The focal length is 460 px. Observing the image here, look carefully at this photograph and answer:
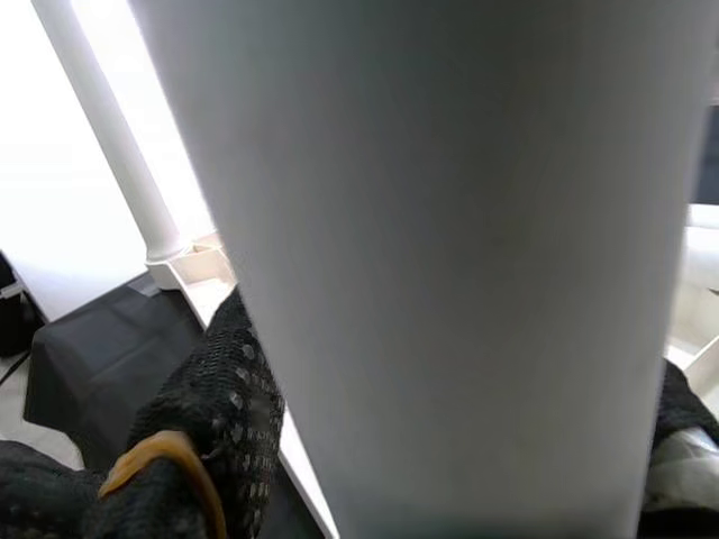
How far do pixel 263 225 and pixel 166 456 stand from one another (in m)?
0.036

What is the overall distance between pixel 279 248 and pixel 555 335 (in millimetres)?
32

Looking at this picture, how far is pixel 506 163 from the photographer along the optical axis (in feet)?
0.135

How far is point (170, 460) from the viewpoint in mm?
62

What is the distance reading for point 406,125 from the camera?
4.0 centimetres

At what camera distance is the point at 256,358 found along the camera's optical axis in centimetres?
7.0

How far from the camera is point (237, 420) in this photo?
0.064 metres

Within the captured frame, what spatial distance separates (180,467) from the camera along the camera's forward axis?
6.2 centimetres

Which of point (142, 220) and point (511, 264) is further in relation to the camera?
point (142, 220)

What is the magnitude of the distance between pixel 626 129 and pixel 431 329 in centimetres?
2.7

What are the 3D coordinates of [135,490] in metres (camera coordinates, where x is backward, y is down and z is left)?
(-0.061, 0.030, 0.030)

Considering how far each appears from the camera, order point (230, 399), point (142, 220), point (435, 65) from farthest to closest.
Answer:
point (142, 220)
point (230, 399)
point (435, 65)

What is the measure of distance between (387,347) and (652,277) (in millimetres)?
31

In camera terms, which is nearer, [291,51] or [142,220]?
[291,51]

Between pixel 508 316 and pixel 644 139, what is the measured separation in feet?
0.070

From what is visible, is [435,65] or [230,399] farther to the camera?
[230,399]

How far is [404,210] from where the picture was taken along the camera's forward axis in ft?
0.143

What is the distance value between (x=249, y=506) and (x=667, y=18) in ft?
0.250

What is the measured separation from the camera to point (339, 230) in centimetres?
4.6

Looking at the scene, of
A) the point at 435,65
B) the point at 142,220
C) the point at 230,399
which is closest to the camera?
the point at 435,65

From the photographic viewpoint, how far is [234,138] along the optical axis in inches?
1.91

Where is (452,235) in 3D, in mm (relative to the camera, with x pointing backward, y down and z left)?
(-44, -3, -9)

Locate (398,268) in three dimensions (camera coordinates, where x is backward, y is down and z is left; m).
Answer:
(-0.046, 0.000, -0.004)
